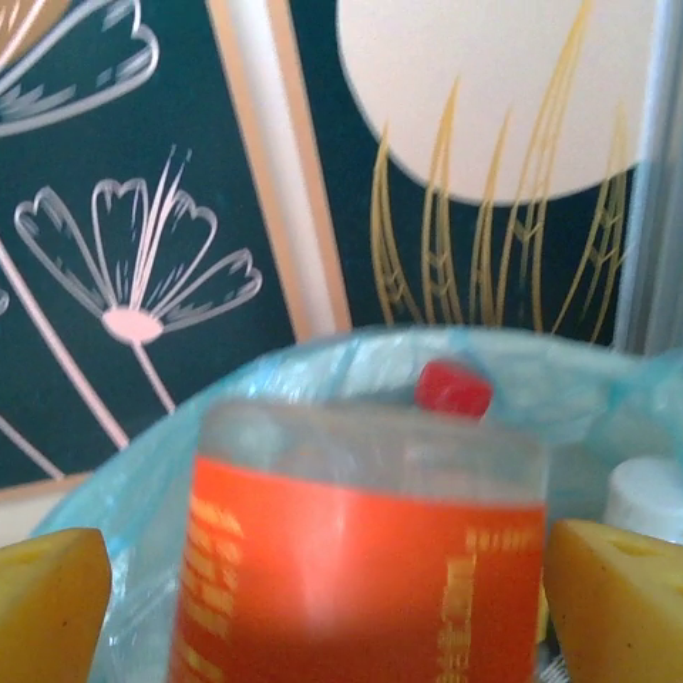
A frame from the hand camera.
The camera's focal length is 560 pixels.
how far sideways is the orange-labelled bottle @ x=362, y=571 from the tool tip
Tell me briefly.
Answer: Estimate: 0.5 centimetres to the right.
